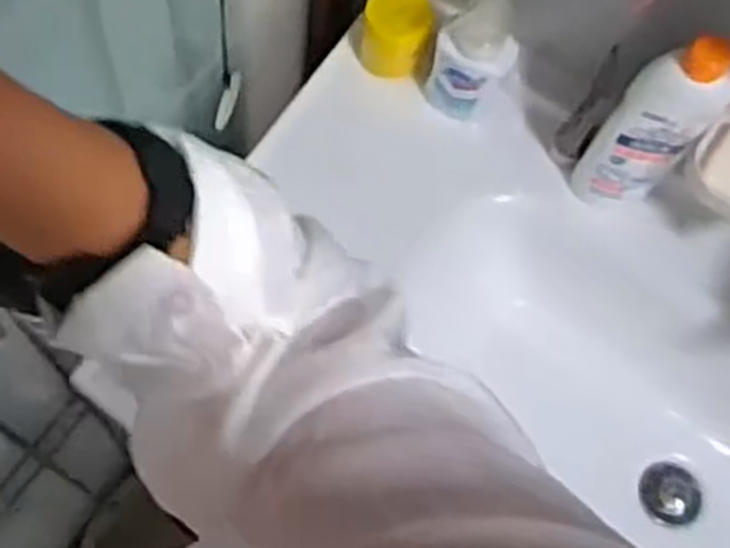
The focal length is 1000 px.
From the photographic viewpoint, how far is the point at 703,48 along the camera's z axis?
723 millimetres

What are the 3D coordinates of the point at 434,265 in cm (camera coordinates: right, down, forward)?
(6.6, -0.9, 100.0)

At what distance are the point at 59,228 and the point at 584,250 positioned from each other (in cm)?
72.7

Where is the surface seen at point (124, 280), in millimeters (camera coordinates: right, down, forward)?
(-81, 2, 332)

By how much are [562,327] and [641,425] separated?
12.2 centimetres

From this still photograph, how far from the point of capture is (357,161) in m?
0.964

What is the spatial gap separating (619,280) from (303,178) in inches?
12.29

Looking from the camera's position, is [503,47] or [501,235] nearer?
[503,47]

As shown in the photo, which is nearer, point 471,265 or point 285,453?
point 285,453

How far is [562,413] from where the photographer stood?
1.041 m

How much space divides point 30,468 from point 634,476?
607 millimetres

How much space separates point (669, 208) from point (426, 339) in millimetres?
266

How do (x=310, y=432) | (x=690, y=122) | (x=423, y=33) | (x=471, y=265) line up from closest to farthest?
1. (x=310, y=432)
2. (x=690, y=122)
3. (x=423, y=33)
4. (x=471, y=265)

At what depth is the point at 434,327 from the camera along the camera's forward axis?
3.375ft

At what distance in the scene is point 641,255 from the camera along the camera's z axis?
3.147ft

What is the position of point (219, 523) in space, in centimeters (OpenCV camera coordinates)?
(-5.7, 9.6, 39.3)

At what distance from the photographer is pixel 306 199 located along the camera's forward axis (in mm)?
971

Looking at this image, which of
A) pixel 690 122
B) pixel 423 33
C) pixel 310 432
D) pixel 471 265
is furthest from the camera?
pixel 471 265

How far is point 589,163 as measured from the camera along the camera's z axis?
2.944ft

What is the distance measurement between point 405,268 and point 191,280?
67.5cm

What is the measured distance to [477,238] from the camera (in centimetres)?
98.9

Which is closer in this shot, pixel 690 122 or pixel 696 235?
pixel 690 122

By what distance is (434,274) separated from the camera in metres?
1.007
